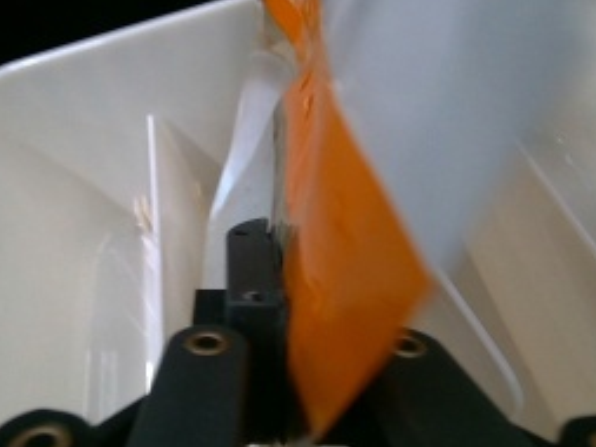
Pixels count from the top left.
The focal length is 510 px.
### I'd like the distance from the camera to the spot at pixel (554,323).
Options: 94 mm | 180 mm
180 mm

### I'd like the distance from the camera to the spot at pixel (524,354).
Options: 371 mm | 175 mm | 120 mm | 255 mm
175 mm

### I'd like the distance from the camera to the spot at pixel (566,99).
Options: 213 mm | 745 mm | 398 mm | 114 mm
213 mm

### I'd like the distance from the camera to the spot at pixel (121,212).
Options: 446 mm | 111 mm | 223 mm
223 mm

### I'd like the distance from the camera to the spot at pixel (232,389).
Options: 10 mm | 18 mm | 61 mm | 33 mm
61 mm

